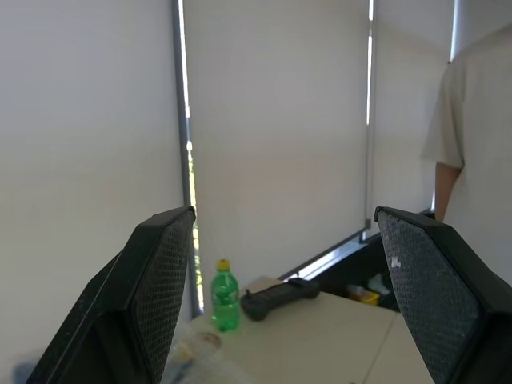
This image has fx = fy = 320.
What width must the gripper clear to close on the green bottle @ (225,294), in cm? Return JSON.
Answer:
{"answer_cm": 6.0}
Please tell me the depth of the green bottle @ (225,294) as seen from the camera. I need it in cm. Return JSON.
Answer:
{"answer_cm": 68.5}
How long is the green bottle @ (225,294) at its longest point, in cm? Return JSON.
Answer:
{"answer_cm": 15.8}
